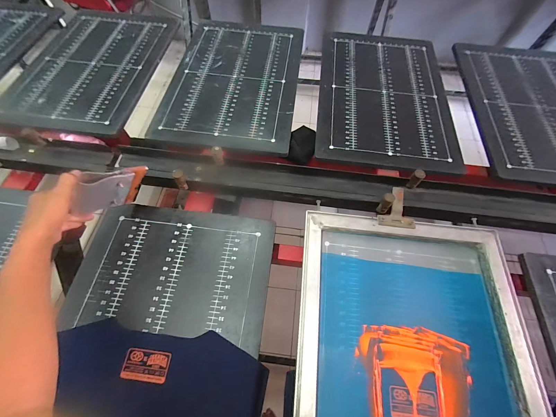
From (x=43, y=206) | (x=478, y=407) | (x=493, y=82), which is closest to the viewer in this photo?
(x=43, y=206)

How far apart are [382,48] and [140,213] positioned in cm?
92.6

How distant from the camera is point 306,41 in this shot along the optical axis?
1.968 metres

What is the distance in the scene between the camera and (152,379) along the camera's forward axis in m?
0.434

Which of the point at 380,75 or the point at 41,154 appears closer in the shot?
the point at 41,154

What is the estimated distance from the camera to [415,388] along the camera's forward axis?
43.3 centimetres

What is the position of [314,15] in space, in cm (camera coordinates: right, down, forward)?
(26.8, -141.1, 181.1)

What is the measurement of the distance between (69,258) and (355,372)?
0.783 meters

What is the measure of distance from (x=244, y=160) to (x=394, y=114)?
0.458 meters

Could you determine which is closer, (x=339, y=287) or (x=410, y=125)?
(x=339, y=287)

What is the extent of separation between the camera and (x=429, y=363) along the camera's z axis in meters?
0.452

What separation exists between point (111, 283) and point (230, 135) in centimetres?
44.9

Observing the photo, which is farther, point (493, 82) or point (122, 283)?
point (493, 82)

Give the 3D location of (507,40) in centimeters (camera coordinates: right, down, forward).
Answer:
(151.9, -111.0, 163.5)

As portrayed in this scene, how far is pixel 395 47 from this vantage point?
85.6 centimetres

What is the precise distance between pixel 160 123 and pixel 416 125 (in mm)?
726

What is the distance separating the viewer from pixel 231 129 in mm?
694

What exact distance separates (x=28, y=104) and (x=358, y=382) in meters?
1.081

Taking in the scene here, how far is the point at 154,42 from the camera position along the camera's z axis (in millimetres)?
855

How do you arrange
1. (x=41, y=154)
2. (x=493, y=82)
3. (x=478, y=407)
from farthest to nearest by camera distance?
(x=493, y=82) > (x=41, y=154) > (x=478, y=407)

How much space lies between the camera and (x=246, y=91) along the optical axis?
2.483 ft

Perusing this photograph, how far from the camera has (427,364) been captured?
45.1 centimetres

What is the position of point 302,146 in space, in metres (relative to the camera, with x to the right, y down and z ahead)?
(0.067, -0.172, 0.684)
